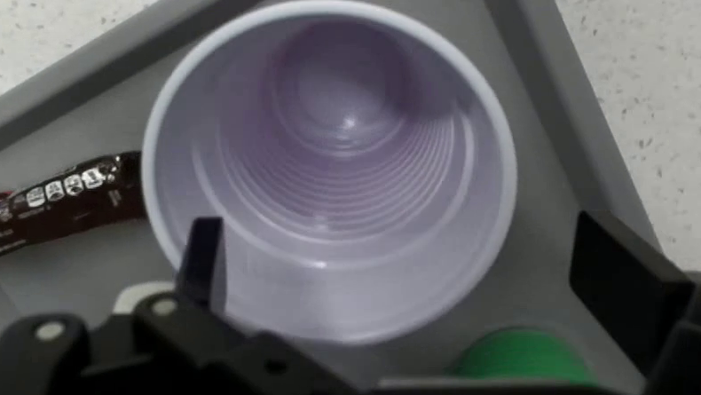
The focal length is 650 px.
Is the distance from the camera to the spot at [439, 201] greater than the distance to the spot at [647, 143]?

No.

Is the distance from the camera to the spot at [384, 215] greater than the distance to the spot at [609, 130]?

No.

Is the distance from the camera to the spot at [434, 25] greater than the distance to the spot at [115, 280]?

No.

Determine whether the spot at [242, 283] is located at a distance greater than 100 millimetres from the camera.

Yes.

